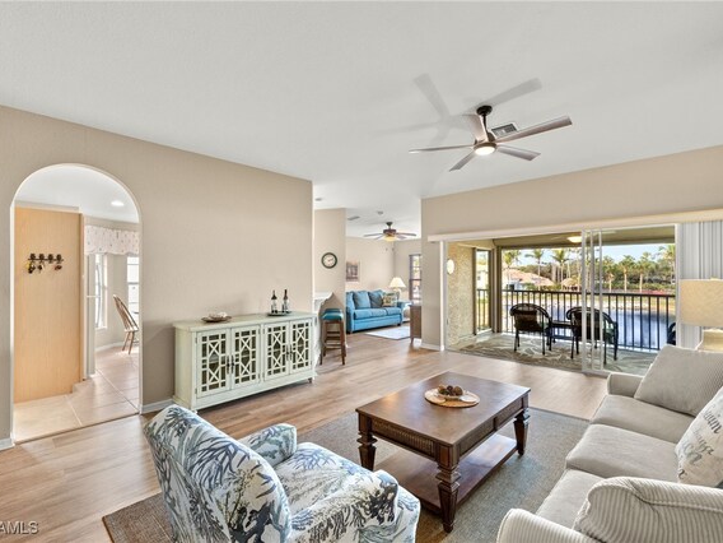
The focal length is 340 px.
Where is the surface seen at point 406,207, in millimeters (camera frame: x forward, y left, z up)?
(7014, -926, 1324)

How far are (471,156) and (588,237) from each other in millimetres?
2686

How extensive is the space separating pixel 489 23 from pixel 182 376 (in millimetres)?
3792

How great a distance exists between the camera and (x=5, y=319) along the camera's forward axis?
269cm

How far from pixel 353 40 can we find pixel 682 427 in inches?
115

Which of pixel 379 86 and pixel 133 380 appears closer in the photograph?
pixel 379 86

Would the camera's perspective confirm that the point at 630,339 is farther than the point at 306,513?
Yes

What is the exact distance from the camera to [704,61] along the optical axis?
2.29m

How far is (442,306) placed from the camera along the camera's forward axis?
6064 millimetres

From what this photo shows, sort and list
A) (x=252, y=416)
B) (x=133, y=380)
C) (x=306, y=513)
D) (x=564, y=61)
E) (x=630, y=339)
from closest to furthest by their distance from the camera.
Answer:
(x=306, y=513)
(x=564, y=61)
(x=252, y=416)
(x=133, y=380)
(x=630, y=339)

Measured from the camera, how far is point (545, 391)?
12.9 ft

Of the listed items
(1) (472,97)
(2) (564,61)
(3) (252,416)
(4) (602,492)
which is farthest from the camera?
(3) (252,416)

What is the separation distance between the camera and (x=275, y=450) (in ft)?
5.46

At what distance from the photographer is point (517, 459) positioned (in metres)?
2.47

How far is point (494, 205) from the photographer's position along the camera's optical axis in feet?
17.9

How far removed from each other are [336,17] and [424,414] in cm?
236

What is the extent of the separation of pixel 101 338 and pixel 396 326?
628 cm

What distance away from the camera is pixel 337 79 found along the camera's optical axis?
8.04 feet

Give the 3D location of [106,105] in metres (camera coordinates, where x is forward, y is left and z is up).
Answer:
(2.74, 2.07, 1.35)

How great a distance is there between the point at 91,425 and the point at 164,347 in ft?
2.80

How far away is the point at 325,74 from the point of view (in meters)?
2.39

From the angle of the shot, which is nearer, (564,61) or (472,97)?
(564,61)

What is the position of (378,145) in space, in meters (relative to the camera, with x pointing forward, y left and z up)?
(3.72, -0.19, 1.37)
